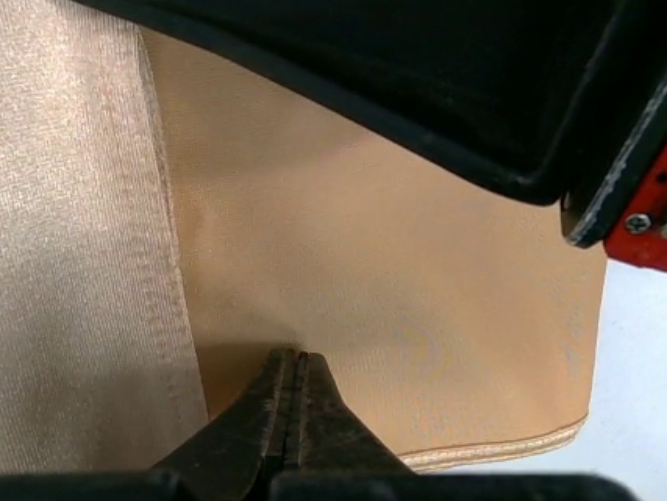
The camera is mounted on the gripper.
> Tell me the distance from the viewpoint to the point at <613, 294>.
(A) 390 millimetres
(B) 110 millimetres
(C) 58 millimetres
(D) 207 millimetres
(D)
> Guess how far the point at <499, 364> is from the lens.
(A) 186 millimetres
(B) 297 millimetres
(A)
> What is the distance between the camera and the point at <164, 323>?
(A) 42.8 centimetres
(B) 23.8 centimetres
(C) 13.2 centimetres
(C)
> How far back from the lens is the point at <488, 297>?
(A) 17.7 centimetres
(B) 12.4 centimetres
(A)
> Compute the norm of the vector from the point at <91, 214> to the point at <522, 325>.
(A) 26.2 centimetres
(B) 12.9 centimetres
(B)
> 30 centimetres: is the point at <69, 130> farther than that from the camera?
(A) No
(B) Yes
(A)
